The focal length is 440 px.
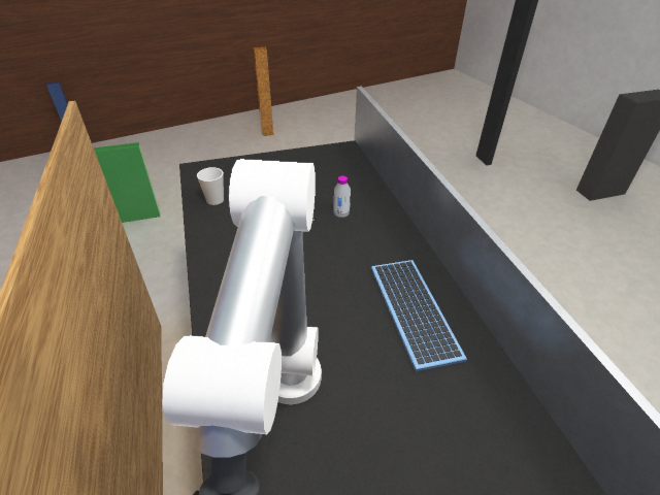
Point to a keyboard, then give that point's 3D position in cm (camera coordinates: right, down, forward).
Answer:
(417, 317), at (22.6, 18.1, 114.4)

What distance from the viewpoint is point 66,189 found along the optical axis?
125.2cm

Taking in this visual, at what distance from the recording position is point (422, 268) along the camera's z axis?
51.42 inches

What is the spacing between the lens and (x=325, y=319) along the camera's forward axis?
1.158 metres

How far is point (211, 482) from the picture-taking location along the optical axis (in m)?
0.545

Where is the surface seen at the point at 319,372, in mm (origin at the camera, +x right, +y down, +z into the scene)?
(-24, 283, 996)

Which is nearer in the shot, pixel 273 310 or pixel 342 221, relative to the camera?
pixel 273 310

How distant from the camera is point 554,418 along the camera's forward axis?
950 millimetres

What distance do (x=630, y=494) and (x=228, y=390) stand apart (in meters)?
0.772

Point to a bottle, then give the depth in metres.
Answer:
[341,197], 1.438 metres

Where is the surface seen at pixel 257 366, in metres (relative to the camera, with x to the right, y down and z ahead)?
(-0.079, 0.130, 0.480)

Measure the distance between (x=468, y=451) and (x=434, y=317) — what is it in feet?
1.119

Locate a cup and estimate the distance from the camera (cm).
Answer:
[211,187], 147.9 cm

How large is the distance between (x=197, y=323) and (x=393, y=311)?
512mm

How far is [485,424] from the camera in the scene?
0.944 meters

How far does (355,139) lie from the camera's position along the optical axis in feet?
6.242

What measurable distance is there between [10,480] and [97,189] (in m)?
1.078

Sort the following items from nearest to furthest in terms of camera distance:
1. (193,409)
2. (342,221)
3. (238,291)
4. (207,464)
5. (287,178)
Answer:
(193,409) < (238,291) < (287,178) < (207,464) < (342,221)

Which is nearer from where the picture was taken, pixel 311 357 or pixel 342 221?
pixel 311 357

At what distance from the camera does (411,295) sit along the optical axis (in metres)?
1.201
